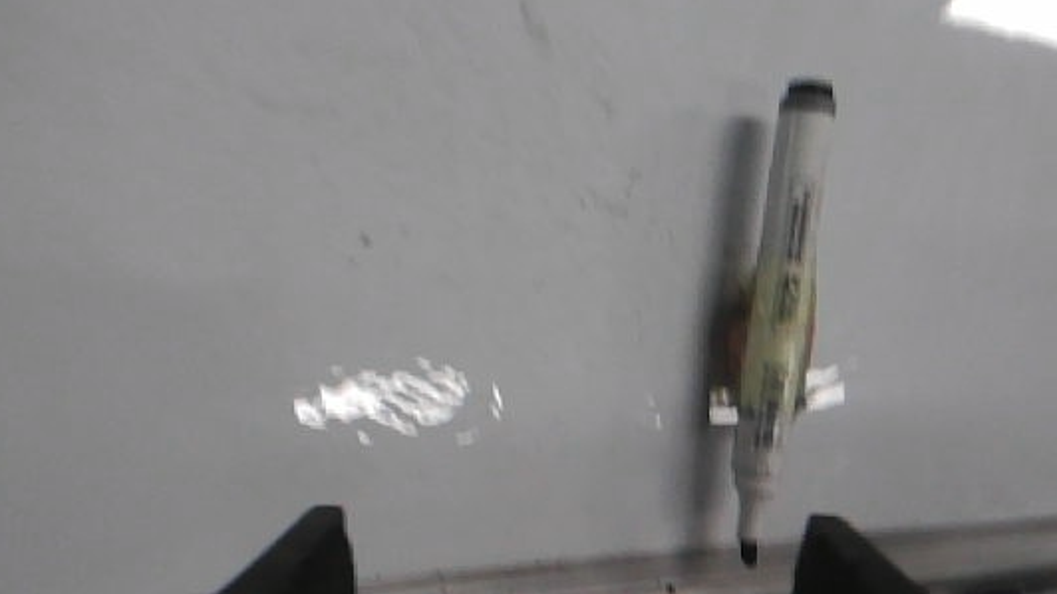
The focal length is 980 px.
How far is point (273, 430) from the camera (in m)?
0.218
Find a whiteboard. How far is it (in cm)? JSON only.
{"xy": [283, 144], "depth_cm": 21.6}
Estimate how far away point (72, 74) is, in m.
0.196
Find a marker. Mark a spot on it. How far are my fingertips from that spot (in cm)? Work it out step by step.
Where the fingertips would meet: pixel (577, 580), depth ≈ 11.6 cm
Marker: pixel (781, 320), depth ≈ 25.9 cm
Ahead = object depth - fingertip depth = 25.9 - 11.6 = 14.3 cm
Right of the fingertips ≈ 5.3 cm
Down from the fingertips ≈ -2.8 cm
Distance = sqrt(ahead^2 + right^2 + down^2) = sqrt(14.3^2 + 5.3^2 + (-2.8)^2) = 15.5 cm
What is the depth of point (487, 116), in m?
0.239
